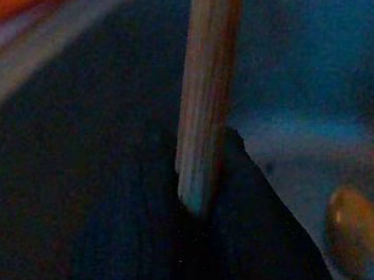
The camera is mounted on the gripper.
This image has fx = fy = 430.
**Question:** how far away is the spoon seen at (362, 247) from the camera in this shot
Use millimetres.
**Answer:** 289

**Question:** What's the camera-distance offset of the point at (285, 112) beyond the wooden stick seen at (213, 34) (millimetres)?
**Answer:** 274

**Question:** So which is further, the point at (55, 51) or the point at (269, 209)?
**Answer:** point at (55, 51)

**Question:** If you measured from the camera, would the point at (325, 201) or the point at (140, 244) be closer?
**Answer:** point at (140, 244)

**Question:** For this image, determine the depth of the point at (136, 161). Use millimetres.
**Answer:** 75

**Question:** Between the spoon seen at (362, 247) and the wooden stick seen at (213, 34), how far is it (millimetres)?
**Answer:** 263

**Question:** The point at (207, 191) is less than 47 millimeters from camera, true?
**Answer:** no

